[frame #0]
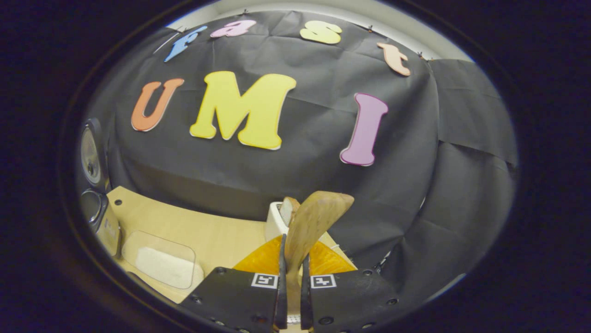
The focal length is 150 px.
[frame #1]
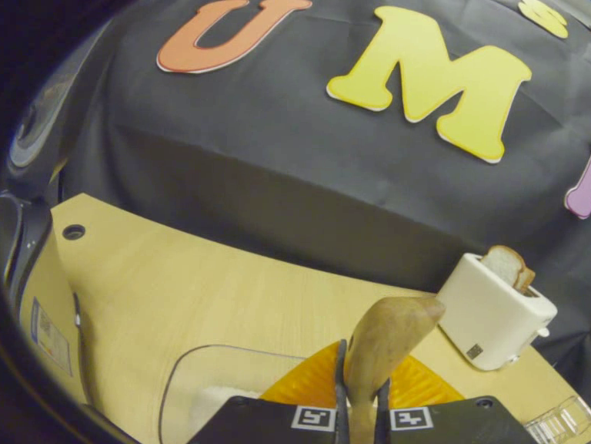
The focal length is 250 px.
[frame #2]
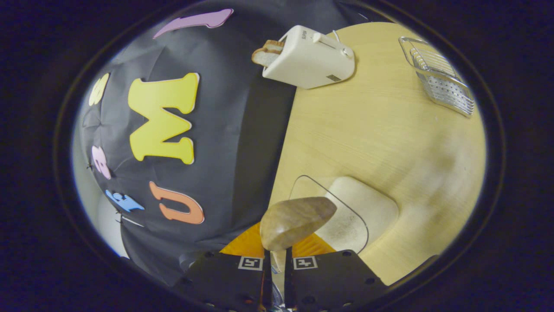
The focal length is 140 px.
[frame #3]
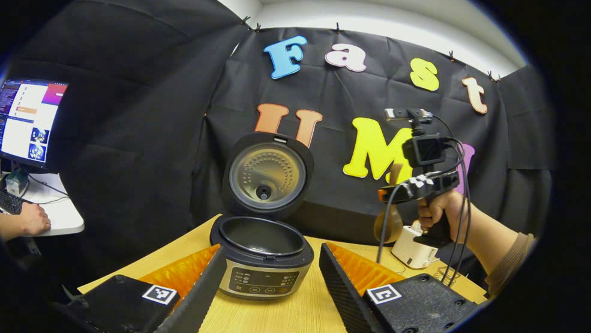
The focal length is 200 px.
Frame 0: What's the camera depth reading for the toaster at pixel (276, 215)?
It's 44.1 cm away.
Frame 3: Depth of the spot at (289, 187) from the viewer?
It's 48.6 cm away.
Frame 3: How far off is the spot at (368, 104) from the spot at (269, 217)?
approx 69.7 cm
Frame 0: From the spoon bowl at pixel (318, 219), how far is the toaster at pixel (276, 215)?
Around 37.1 cm.
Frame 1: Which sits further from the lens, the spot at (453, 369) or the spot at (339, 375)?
I think the spot at (453, 369).
